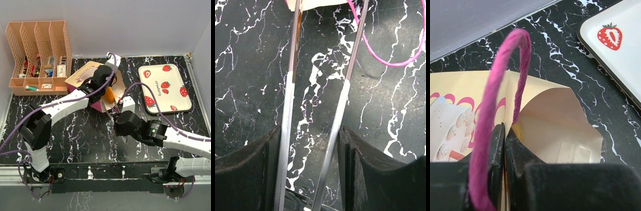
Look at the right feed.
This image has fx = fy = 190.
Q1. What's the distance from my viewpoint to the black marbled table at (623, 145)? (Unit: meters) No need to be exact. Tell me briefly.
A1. Around 0.33m.

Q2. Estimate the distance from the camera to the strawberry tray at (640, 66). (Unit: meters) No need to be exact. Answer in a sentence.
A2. I'd estimate 0.38m.

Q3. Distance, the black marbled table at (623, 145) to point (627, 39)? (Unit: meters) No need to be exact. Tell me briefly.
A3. Around 0.21m, point to point.

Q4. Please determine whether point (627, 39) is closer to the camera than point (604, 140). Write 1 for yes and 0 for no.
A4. 0

